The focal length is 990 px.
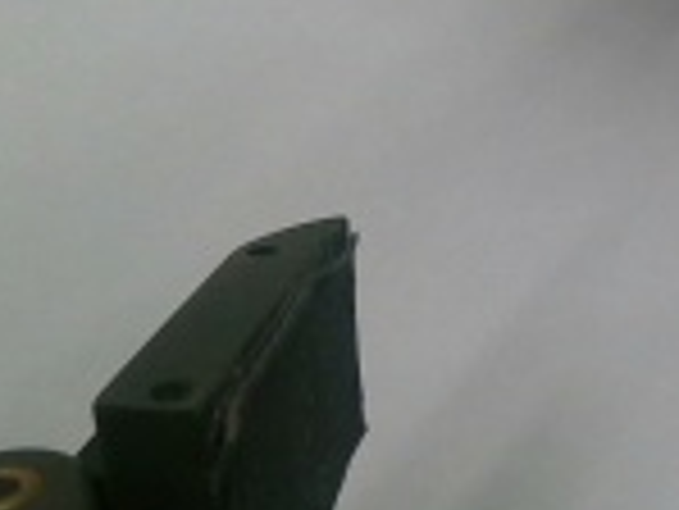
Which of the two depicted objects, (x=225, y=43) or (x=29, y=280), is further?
(x=225, y=43)

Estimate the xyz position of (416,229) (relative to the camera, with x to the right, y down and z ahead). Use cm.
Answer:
(1.5, -0.5, 18.6)

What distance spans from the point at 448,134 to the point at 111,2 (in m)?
0.073

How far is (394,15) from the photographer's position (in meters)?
0.215

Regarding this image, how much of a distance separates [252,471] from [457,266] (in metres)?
0.108

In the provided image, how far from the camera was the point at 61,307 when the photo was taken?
0.579ft

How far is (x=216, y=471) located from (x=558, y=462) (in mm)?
100

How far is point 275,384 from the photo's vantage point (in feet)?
0.273

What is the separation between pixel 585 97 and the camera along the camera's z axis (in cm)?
20.5

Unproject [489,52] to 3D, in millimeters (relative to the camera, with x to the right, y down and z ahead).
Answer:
(32, -43, 211)

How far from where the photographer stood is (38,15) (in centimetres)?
21.2

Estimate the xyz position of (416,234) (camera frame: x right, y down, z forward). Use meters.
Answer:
(0.015, -0.004, 0.185)

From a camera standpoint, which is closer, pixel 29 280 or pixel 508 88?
pixel 29 280

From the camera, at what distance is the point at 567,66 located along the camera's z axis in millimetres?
209

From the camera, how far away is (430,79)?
20.6 centimetres

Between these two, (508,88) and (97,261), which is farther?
(508,88)

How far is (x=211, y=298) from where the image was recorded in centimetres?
9.1

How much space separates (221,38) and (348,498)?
0.100 metres

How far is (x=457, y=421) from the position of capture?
16.5 cm
